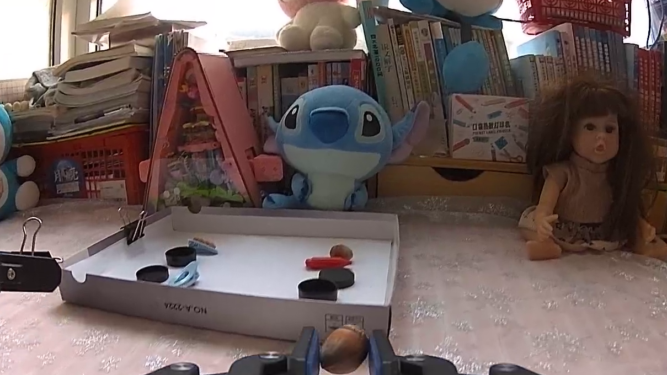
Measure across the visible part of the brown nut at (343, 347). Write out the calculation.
True size ≈ 1.7 cm
Edges: (343, 326), (343, 374)
Size in pixels = 374 − 326 = 48 px
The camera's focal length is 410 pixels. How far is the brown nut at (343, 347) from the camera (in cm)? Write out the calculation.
Depth = focal length × true size / size in pixels = 410 × 1.7 / 48 = 14.5 cm
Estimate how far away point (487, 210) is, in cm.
55.3
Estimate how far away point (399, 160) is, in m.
0.54
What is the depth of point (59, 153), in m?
0.62
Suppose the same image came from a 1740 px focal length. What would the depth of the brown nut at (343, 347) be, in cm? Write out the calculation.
Depth = focal length × true size / size in pixels = 1740 × 1.7 / 48 = 61.6 cm
